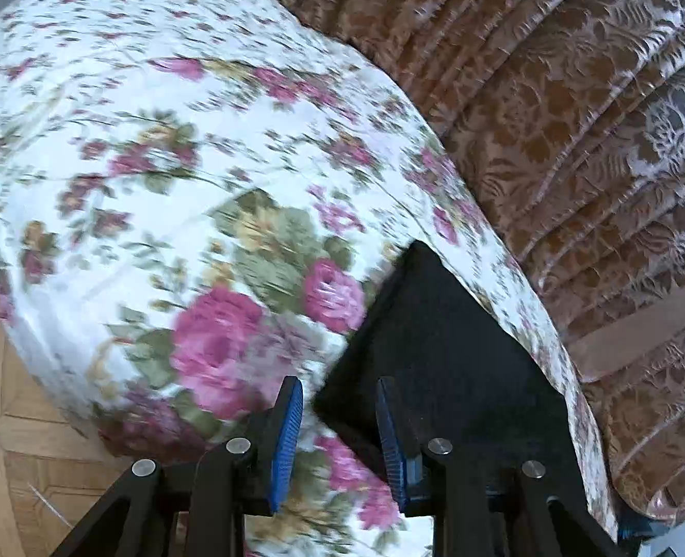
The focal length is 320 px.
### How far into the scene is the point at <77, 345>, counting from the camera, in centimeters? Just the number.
9.9

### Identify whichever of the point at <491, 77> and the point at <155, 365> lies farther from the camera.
point at <491, 77>

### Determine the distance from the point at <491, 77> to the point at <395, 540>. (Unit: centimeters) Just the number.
63.1

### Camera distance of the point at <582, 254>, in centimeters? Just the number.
49.5

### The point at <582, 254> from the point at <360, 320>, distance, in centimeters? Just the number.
54.7

